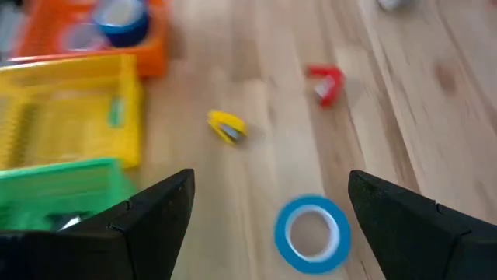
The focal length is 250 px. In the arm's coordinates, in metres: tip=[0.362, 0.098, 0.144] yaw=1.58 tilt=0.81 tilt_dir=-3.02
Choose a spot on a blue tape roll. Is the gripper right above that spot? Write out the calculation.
Blue tape roll: pixel (316, 264)
Spot straight below the gripper: (279, 224)
Error right in the picture ≈ 0.027 m
Error up in the picture ≈ -0.031 m
Picture right, in the arm's axes = (cos(yaw), sin(yaw)) = (cos(1.58), sin(1.58)) = (-0.009, 1.000)
Picture up, in the arm's axes = (-sin(yaw), cos(yaw)) = (-1.000, -0.009)
Move = error right × picture right + error up × picture up = 0.027 × (-0.009, 1.000) + (-0.031) × (-1.000, -0.009) = (0.031, 0.027) m
Target = tip + move = (0.362, 0.098) + (0.031, 0.027) = (0.393, 0.125) m
Distance to move = √(0.031² + 0.027²) = 0.041 m
Lined up (within 0.02 m)? 0.041 ≥ 0.02, so no
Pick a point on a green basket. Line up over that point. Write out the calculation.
Green basket: pixel (80, 187)
Spot straight below the gripper: (279, 224)
Error right in the picture ≈ -0.189 m
Error up in the picture ≈ 0.036 m
Picture right, in the arm's axes = (cos(yaw), sin(yaw)) = (cos(1.58), sin(1.58)) = (-0.009, 1.000)
Picture up, in the arm's axes = (-sin(yaw), cos(yaw)) = (-1.000, -0.009)
Move = error right × picture right + error up × picture up = -0.189 × (-0.009, 1.000) + 0.036 × (-1.000, -0.009) = (-0.034, -0.189) m
Target = tip + move = (0.362, 0.098) + (-0.034, -0.189) = (0.328, -0.091) m
Distance to move = √((-0.034)² + (-0.189)²) = 0.192 m
Already lined up (within 0.02 m)? 0.192 ≥ 0.02, so no
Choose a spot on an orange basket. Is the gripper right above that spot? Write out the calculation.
Orange basket: pixel (54, 14)
Spot straight below the gripper: (279, 224)
Error right in the picture ≈ -0.263 m
Error up in the picture ≈ 0.245 m
Picture right, in the arm's axes = (cos(yaw), sin(yaw)) = (cos(1.58), sin(1.58)) = (-0.009, 1.000)
Picture up, in the arm's axes = (-sin(yaw), cos(yaw)) = (-1.000, -0.009)
Move = error right × picture right + error up × picture up = -0.263 × (-0.009, 1.000) + 0.245 × (-1.000, -0.009) = (-0.243, -0.265) m
Target = tip + move = (0.362, 0.098) + (-0.243, -0.265) = (0.119, -0.167) m
Distance to move = √((-0.243)² + (-0.265)²) = 0.360 m
Lined up (within 0.02 m)? 0.360 ≥ 0.02, so no
